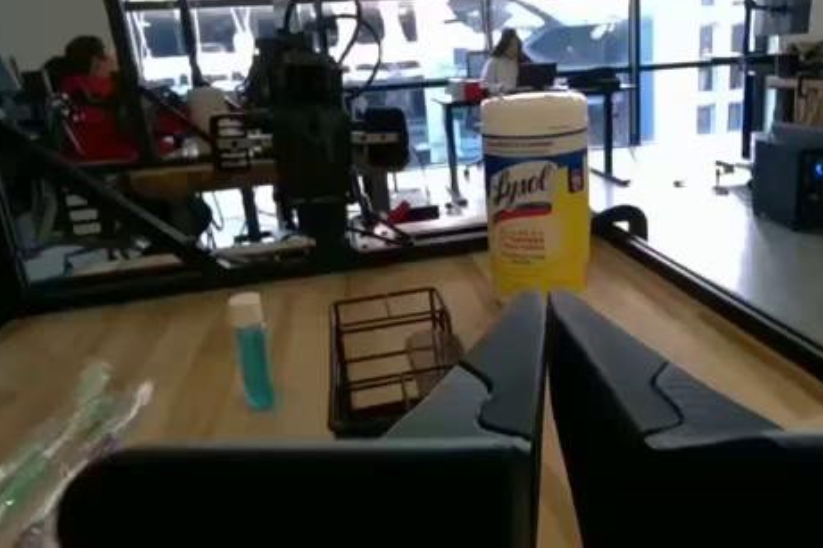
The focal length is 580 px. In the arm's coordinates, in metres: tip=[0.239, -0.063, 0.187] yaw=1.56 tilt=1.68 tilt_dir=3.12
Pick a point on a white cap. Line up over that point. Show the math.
White cap: pixel (245, 309)
Where the gripper would land: below the picture
Offset right in the picture ≈ -0.214 m
Offset up in the picture ≈ 0.309 m
Picture right, in the arm's axes = (cos(yaw), sin(yaw)) = (cos(1.56), sin(1.56)) = (0.011, 1.000)
Picture up, in the arm's axes = (-sin(yaw), cos(yaw)) = (-1.000, 0.011)
Move = offset right * picture right + offset up * picture up = -0.214 * (0.011, 1.000) + 0.309 * (-1.000, 0.011) = (-0.311, -0.211) m
New position = tip + move = (0.239, -0.063) + (-0.311, -0.211) = (-0.072, -0.274) m
Distance to move = sqrt((-0.311)^2 + (-0.211)^2) = 0.376 m
Lined up already (within 0.02 m)? 0.376 >= 0.02, so no
